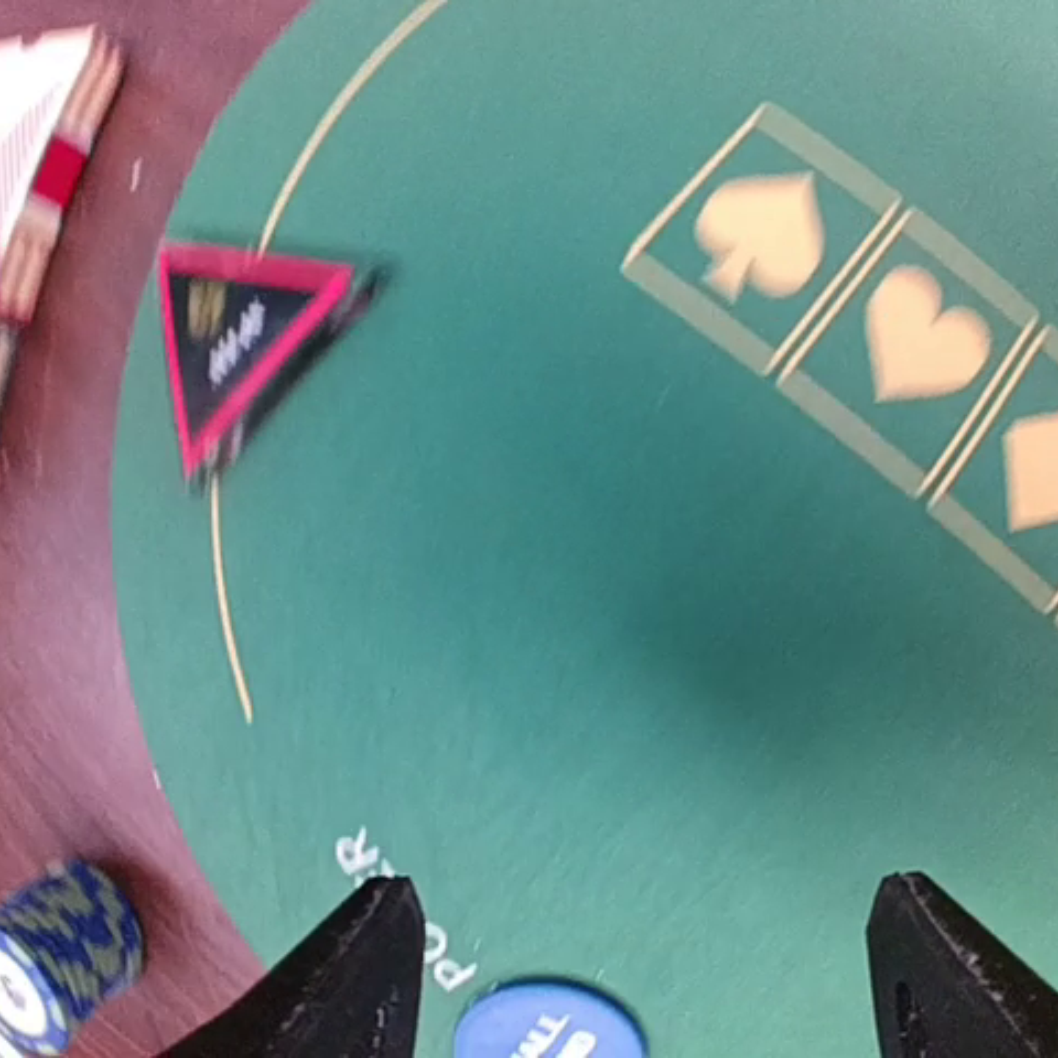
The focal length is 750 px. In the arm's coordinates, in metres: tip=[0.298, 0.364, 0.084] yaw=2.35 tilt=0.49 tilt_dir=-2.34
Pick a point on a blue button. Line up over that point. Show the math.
Blue button: pixel (543, 1019)
Spot straight below the gripper: (650, 791)
Error right in the picture ≈ -0.028 m
Error up in the picture ≈ -0.064 m
Picture right, in the arm's axes = (cos(yaw), sin(yaw)) = (cos(2.35), sin(2.35)) = (-0.703, 0.711)
Picture up, in the arm's axes = (-sin(yaw), cos(yaw)) = (-0.711, -0.703)
Move = error right × picture right + error up × picture up = -0.028 × (-0.703, 0.711) + (-0.064) × (-0.711, -0.703) = (0.065, 0.025) m
New position = tip + move = (0.298, 0.364) + (0.065, 0.025) = (0.363, 0.389) m
Distance to move = √(0.065² + 0.025²) = 0.070 m
Lined up before moving (within 0.02 m)? 0.070 ≥ 0.02, so no
